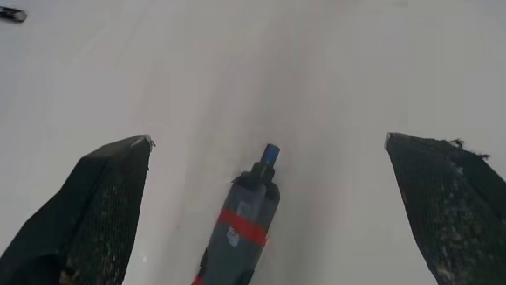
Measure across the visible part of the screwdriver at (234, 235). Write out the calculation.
True span ≈ 3.2 cm
Edges: (214, 228), (263, 247)
Span in pixels = sqrt((263 - 214)^2 + (247 - 228)^2) = 53 px
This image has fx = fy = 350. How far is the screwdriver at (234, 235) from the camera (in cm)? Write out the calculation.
Distance from the camera = focal length * true span / span in pixels = 350 * 3.2 / 53 = 21.1 cm
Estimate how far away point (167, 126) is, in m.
0.279
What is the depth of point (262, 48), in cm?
29.2
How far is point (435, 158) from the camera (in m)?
0.078
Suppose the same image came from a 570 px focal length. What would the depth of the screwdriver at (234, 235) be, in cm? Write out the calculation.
Distance from the camera = focal length * true span / span in pixels = 570 * 3.2 / 53 = 34.4 cm
